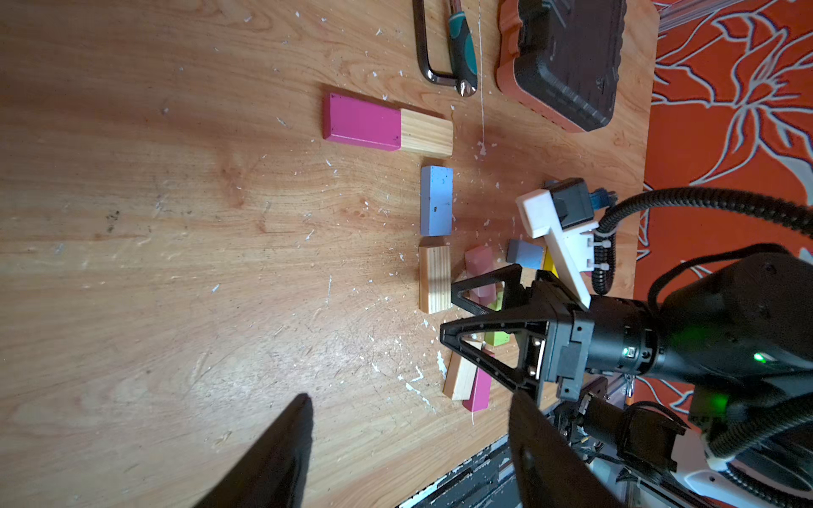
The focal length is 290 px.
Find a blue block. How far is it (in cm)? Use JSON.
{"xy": [436, 200], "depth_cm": 26.2}
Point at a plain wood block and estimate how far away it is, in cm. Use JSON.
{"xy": [426, 133], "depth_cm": 24.9}
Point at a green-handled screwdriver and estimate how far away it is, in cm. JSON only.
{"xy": [462, 48], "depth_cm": 26.0}
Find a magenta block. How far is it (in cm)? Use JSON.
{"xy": [360, 125], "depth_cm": 21.2}
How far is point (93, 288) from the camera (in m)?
0.146
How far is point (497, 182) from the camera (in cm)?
33.3
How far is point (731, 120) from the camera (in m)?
0.580
